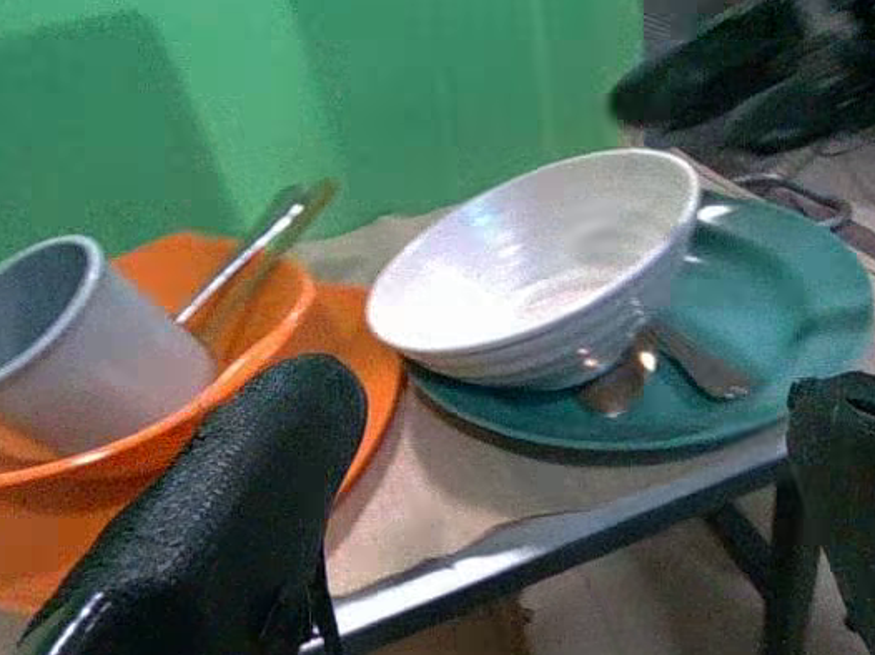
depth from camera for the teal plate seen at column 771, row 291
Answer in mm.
343
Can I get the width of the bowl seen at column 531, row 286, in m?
0.141
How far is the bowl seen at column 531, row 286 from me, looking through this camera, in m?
0.362
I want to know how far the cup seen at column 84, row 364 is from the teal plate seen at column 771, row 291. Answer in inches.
12.1
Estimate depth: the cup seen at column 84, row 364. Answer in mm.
253
